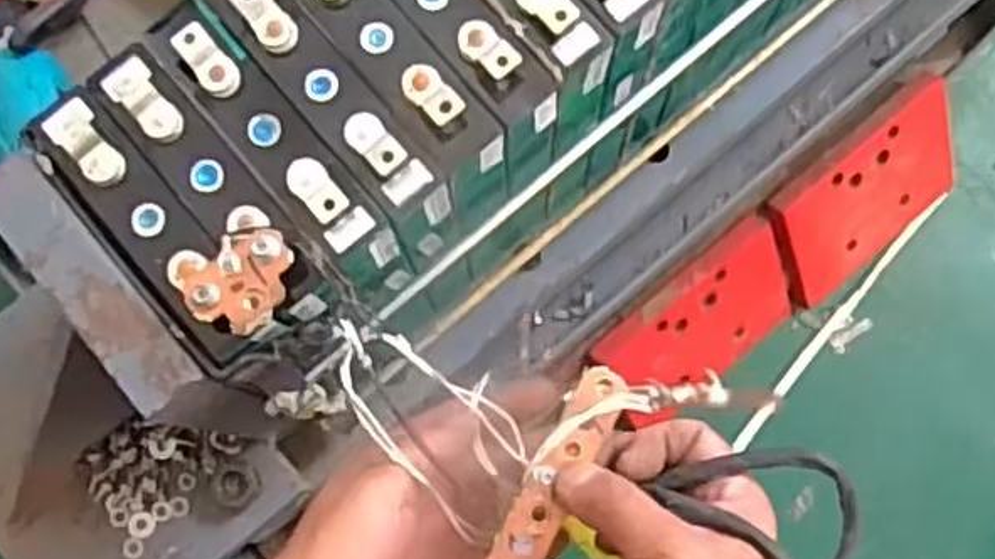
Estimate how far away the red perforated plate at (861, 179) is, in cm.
133.1
